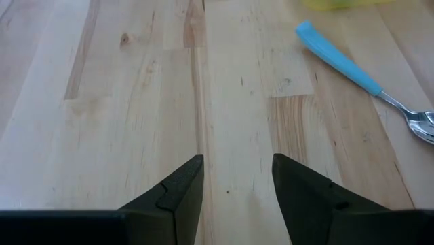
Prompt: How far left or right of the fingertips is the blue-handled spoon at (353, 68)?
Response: 10.1 cm right

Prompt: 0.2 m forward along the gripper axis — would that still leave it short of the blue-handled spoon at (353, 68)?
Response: nope

